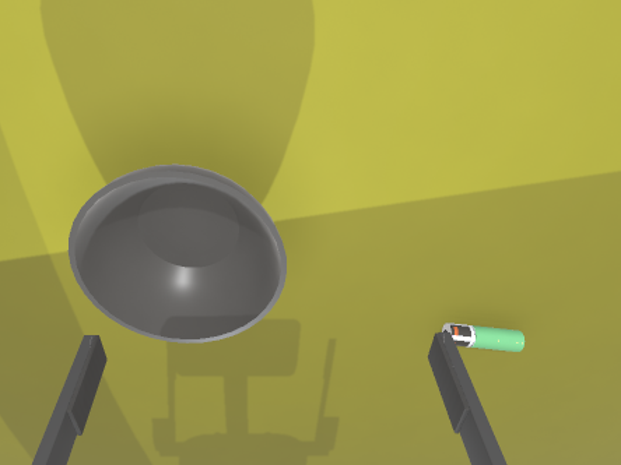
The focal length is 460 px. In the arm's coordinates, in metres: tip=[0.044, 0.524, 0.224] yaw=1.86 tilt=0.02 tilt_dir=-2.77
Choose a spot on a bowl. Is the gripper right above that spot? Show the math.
Bowl: pixel (178, 254)
Spot straight below the gripper: (265, 157)
Error right in the image ≈ -0.052 m
Error up in the image ≈ -0.059 m
Image right, in the arm's axes = (cos(yaw), sin(yaw)) = (cos(1.86), sin(1.86)) = (-0.285, 0.958)
Image up, in the arm's axes = (-sin(yaw), cos(yaw)) = (-0.958, -0.285)
Move = error right · image right + error up · image up = -0.052 · (-0.285, 0.958) + (-0.059) · (-0.958, -0.285) = (0.071, -0.033) m
Goal = tip + move = (0.044, 0.524) + (0.071, -0.033) = (0.115, 0.491) m
Distance to move = √(0.071² + (-0.033)²) = 0.078 m
Lined up (within 0.02 m)? 0.078 ≥ 0.02, so no
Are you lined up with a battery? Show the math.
Battery: pixel (486, 337)
Spot straight below the gripper: (265, 157)
Error right in the image ≈ 0.140 m
Error up in the image ≈ -0.121 m
Image right, in the arm's axes = (cos(yaw), sin(yaw)) = (cos(1.86), sin(1.86)) = (-0.285, 0.958)
Image up, in the arm's axes = (-sin(yaw), cos(yaw)) = (-0.958, -0.285)
Move = error right · image right + error up · image up = 0.140 · (-0.285, 0.958) + (-0.121) · (-0.958, -0.285) = (0.076, 0.169) m
Goal = tip + move = (0.044, 0.524) + (0.076, 0.169) = (0.120, 0.693) m
Distance to move = √(0.076² + 0.169²) = 0.185 m
Lined up (within 0.02 m)? 0.185 ≥ 0.02, so no
